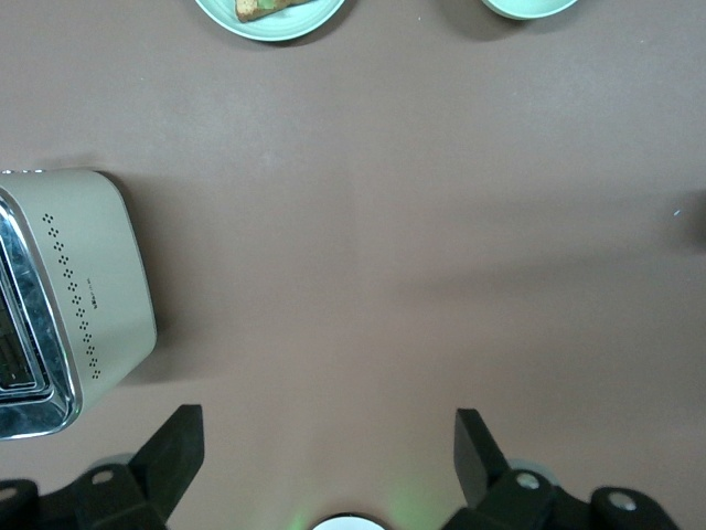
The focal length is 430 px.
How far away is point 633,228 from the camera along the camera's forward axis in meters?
0.519

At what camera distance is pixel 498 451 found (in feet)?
0.401

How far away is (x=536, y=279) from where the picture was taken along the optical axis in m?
0.539

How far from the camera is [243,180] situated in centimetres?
51.9

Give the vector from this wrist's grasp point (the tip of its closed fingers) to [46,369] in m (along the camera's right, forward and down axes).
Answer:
(-0.276, 0.228, 0.030)

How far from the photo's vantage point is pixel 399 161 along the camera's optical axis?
0.508m

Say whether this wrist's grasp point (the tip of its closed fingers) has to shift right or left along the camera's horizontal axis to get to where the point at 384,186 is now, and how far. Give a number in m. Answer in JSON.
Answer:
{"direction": "right", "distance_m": 0.044}

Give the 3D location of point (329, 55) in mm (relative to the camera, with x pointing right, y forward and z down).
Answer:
(-31, 481, -242)

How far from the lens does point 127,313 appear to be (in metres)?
0.487

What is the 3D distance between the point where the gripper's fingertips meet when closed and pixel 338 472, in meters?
0.511

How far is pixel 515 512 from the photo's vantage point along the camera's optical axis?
0.095m

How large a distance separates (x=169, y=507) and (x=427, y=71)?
0.482 m

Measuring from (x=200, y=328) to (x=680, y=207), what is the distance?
62.1 centimetres

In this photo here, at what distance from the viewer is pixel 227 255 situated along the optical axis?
0.543m

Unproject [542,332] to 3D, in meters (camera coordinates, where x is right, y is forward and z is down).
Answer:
(0.243, 0.557, 0.082)

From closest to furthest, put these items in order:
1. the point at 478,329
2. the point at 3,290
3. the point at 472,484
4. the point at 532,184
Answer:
the point at 472,484
the point at 3,290
the point at 532,184
the point at 478,329

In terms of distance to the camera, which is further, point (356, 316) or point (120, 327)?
point (356, 316)

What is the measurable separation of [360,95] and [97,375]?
412mm

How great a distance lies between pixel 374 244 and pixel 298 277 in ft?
0.348

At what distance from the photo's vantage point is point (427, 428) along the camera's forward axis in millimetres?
597

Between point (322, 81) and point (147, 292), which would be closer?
point (322, 81)

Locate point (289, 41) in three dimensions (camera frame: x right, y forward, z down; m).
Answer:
(-0.075, 0.479, -0.257)

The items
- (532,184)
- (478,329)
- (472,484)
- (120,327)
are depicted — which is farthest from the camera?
(478,329)

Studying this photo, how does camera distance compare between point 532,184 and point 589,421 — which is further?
point 589,421

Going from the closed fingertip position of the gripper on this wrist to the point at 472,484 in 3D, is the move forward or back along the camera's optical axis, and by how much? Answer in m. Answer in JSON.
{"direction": "back", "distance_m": 0.039}

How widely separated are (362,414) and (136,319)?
31.8 cm

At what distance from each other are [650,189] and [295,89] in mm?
437
